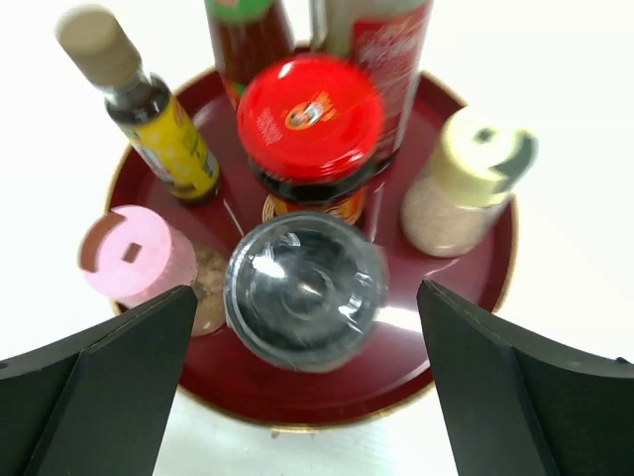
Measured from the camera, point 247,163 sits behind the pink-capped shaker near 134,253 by 142 mm.
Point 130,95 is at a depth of 207 mm.
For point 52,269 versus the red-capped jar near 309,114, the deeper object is point 52,269.
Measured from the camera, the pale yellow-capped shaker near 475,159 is 197 mm away.
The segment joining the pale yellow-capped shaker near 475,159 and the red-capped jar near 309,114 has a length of 88 mm.
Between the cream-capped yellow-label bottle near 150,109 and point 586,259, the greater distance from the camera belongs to point 586,259.
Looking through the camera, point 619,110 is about 336 mm away.
